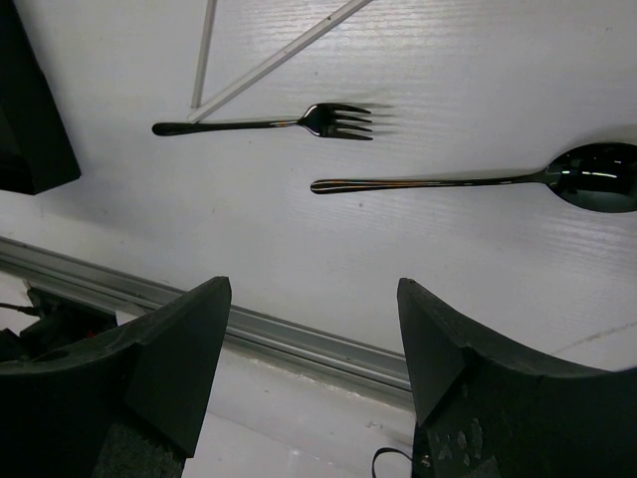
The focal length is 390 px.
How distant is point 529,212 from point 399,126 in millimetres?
97

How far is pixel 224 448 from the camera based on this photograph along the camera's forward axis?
1.903 feet

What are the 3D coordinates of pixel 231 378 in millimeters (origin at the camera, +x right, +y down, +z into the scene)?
(-115, 172, 469)

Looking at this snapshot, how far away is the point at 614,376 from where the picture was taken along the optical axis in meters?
0.041

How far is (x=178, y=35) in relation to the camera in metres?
0.288

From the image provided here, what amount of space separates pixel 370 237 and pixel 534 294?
0.393ft

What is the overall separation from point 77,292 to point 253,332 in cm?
29.3

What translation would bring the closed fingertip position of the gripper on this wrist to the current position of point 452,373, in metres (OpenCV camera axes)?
(0.033, 0.011, -0.066)

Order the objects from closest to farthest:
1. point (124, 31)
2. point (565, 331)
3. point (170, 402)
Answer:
point (170, 402)
point (565, 331)
point (124, 31)

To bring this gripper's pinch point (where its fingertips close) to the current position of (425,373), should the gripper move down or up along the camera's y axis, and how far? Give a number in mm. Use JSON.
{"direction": "down", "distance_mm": 18}

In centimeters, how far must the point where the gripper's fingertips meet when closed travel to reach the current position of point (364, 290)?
18.2

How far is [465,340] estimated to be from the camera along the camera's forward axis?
8.6cm

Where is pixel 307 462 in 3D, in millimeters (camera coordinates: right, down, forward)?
(-26, 289, 495)

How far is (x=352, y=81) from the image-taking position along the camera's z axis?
9.83 inches

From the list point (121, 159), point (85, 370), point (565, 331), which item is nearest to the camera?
point (85, 370)

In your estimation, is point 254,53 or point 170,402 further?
point 254,53

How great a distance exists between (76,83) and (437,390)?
411 mm

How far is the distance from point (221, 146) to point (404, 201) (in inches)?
6.15

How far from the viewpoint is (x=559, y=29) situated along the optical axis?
193 millimetres

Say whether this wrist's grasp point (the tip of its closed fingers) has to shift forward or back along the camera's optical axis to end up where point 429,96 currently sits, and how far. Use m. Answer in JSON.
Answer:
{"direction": "forward", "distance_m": 0.085}

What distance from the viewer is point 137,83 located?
1.071 ft

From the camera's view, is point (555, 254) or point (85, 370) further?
point (555, 254)

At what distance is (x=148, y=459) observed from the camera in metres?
0.084

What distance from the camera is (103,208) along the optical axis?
1.414ft

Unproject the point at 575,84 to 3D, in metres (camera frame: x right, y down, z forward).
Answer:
(0.129, -0.079, 0.201)

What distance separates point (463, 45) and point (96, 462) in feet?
0.777

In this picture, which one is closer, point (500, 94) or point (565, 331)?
point (500, 94)
